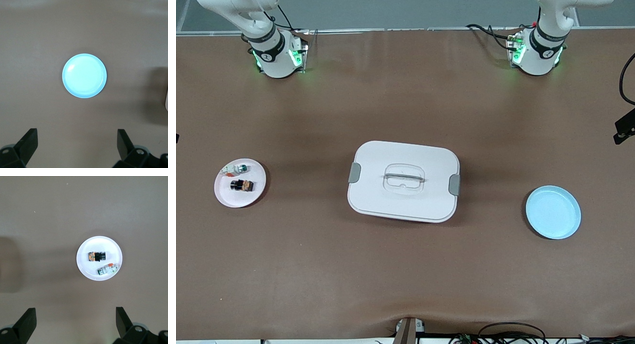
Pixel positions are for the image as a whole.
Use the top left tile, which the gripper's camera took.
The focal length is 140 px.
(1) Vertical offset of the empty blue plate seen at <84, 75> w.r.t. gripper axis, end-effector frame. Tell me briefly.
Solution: Estimate: 2.6 in up.
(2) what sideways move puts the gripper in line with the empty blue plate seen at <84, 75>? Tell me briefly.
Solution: 0.1 in right or so.
